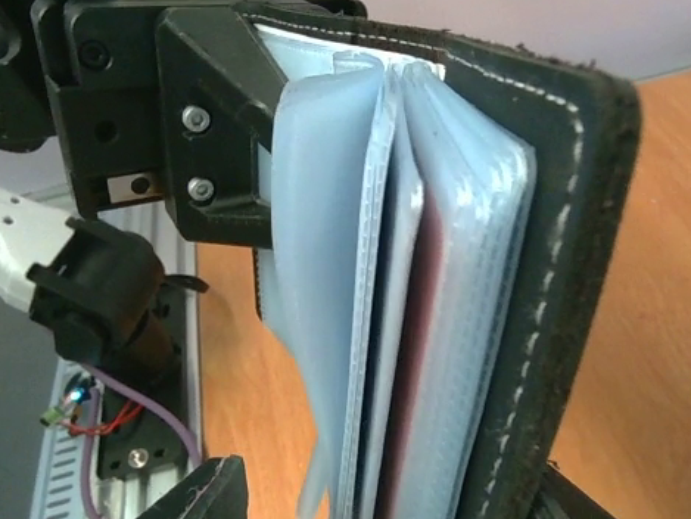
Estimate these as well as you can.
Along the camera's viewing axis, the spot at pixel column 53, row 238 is sixteen inches out.
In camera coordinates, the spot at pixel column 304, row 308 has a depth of three inches.
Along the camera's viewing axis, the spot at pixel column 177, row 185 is seven inches out.
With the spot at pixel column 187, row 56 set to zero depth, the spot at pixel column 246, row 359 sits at fourteen inches.
